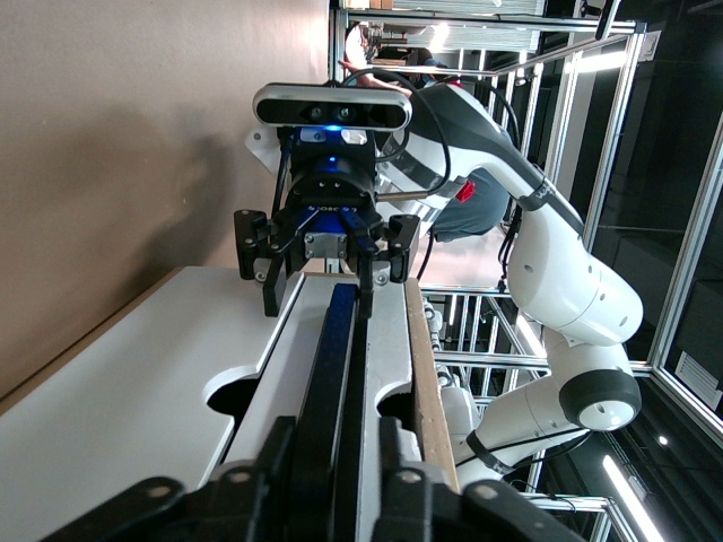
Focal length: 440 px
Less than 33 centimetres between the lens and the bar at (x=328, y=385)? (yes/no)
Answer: Yes
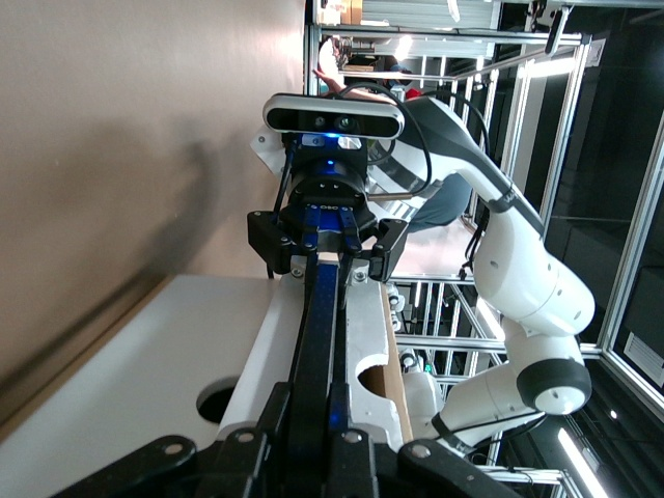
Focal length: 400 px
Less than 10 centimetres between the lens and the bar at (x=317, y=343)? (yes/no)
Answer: No
